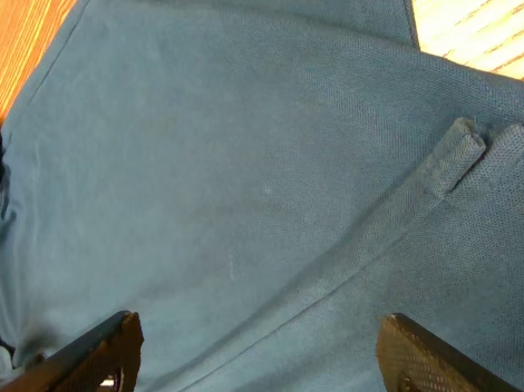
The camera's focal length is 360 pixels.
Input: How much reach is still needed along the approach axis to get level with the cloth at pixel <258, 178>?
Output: 135 mm
